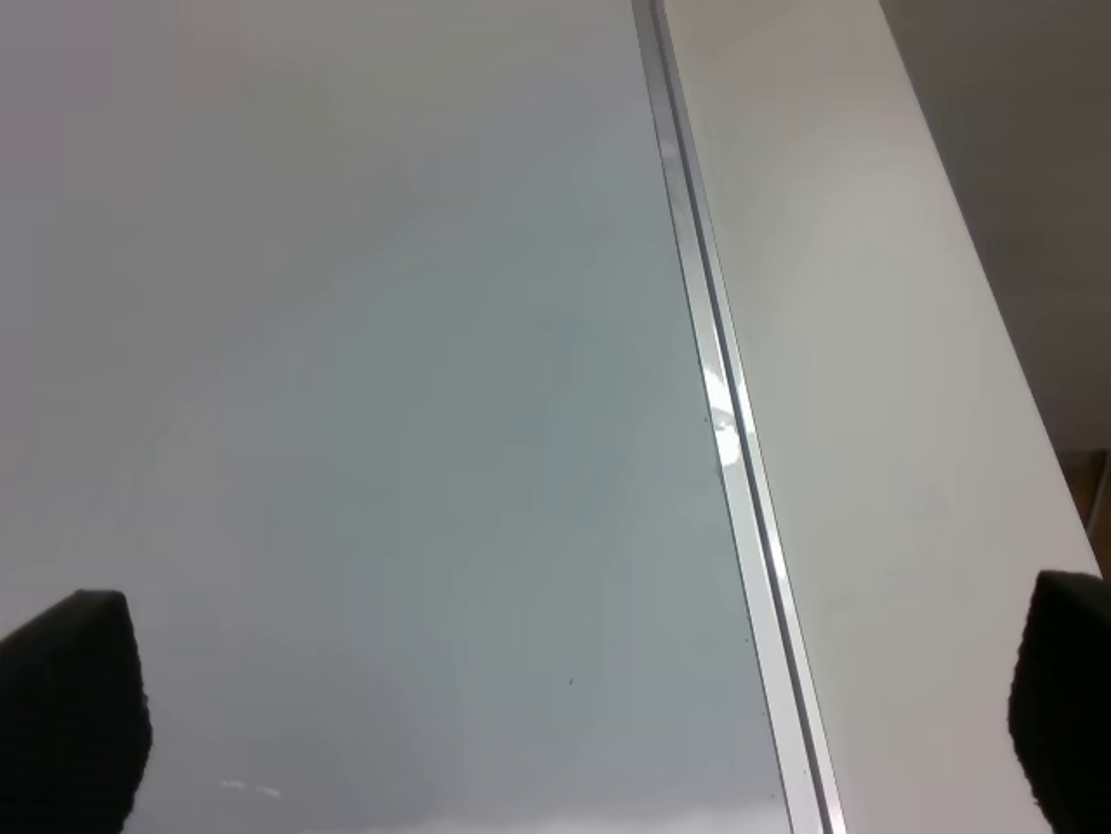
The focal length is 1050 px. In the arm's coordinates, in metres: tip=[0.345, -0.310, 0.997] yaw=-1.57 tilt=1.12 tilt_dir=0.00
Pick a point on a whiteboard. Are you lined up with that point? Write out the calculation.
Whiteboard: pixel (349, 348)
Where the gripper would land if lowered straight down: below the image
Error right in the image ≈ -0.086 m
Error up in the image ≈ 0.299 m
Image right, in the arm's axes = (cos(yaw), sin(yaw)) = (cos(-1.57), sin(-1.57)) = (0.001, -1.000)
Image up, in the arm's axes = (-sin(yaw), cos(yaw)) = (1.000, 0.001)
Move = error right * image right + error up * image up = -0.086 * (0.001, -1.000) + 0.299 * (1.000, 0.001) = (0.299, 0.086) m
Target = tip + move = (0.345, -0.310) + (0.299, 0.086) = (0.644, -0.224) m
Length of the move = sqrt(0.299^2 + 0.086^2) = 0.311 m
Lined up (within 0.02 m)? 0.311 >= 0.02, so no
